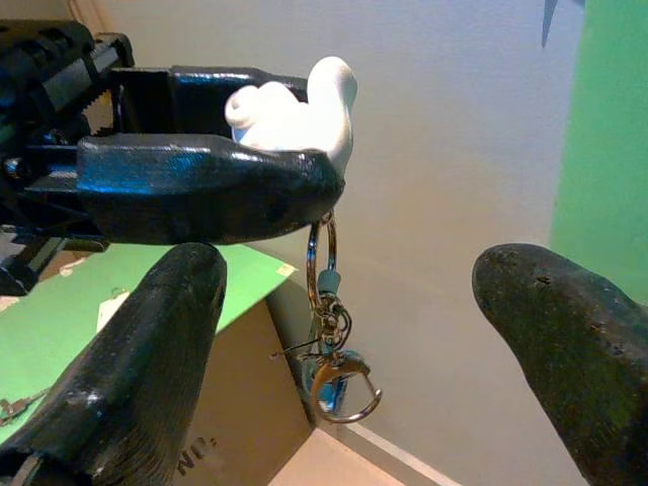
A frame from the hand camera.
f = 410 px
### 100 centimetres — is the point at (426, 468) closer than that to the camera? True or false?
True.

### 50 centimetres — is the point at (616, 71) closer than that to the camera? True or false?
True.

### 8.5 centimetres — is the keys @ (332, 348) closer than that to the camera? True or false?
False.

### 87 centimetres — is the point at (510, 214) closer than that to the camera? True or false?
True.

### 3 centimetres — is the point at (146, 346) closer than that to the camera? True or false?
False.

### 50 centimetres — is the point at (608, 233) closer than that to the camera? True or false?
True.

